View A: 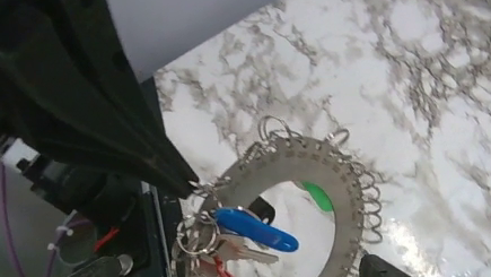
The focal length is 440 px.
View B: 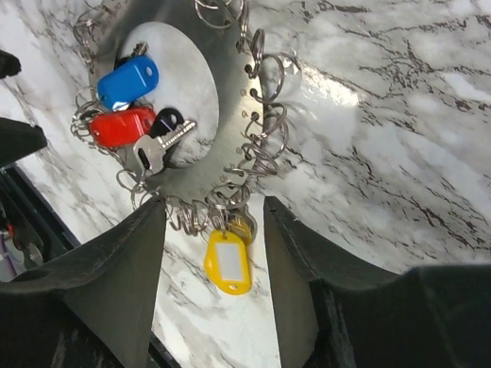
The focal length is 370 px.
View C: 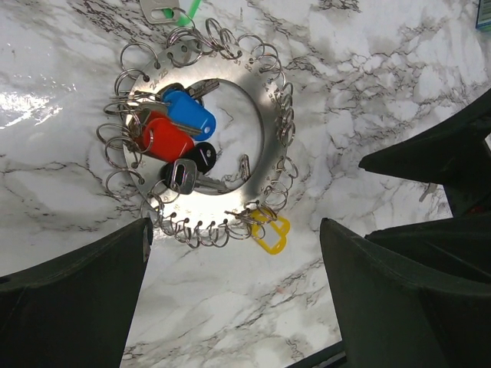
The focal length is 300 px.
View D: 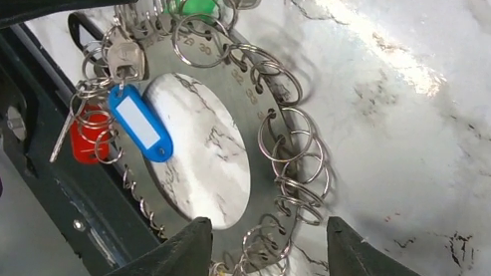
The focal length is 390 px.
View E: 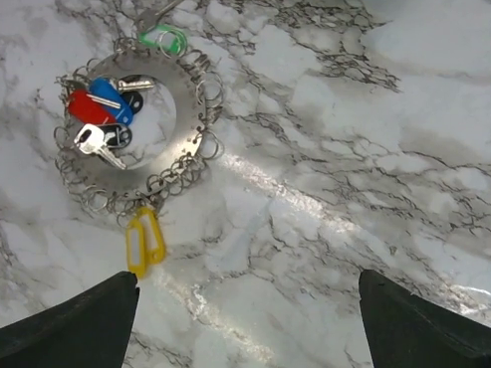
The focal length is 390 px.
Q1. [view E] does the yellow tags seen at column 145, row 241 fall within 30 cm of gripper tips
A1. yes

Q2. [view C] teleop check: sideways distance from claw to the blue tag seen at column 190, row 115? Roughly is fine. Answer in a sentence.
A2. The lateral shift required before the jaws line up with the blue tag seen at column 190, row 115 is 3 cm left.

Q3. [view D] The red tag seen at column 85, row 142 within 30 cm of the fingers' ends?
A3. yes

